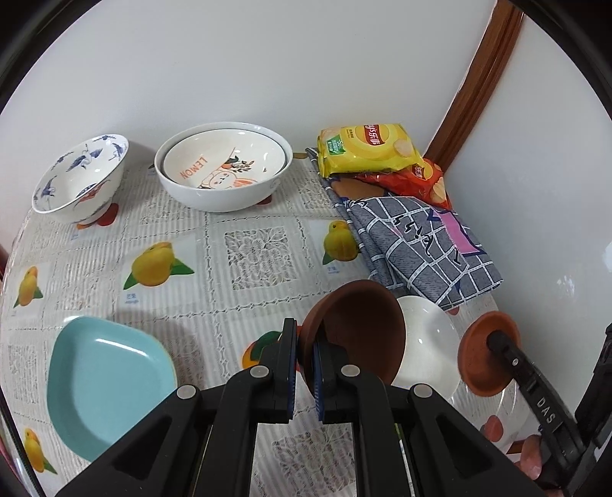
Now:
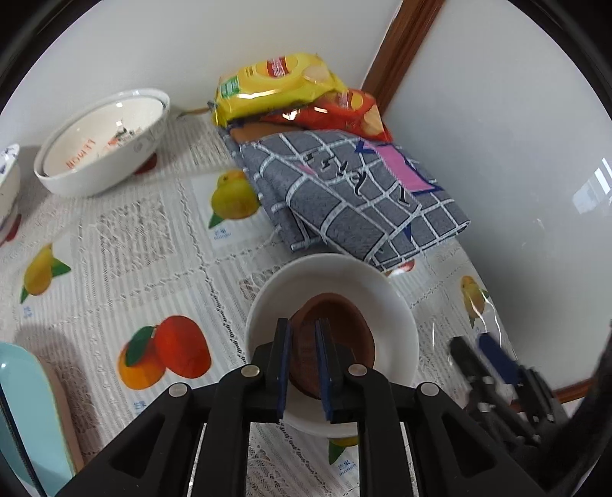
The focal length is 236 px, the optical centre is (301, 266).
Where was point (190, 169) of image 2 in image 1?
[302, 211]
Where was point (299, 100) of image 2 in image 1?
[389, 168]
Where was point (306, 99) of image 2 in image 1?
[394, 169]
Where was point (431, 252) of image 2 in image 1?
[471, 302]
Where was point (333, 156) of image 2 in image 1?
[413, 221]
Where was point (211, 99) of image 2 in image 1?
[310, 147]
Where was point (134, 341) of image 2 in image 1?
[260, 342]
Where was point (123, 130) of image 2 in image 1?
[235, 158]
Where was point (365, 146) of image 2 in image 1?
[434, 215]
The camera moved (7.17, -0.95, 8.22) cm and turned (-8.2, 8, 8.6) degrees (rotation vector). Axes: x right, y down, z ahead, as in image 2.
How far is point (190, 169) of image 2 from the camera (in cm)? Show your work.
Same point in image 1: (302, 211)
Lens distortion: too large to triangulate
Depth by eye: about 24.1 cm
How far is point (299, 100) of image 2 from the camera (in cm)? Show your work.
Same point in image 1: (389, 168)
Lens distortion: too large to triangulate
Depth by eye: about 25.9 cm
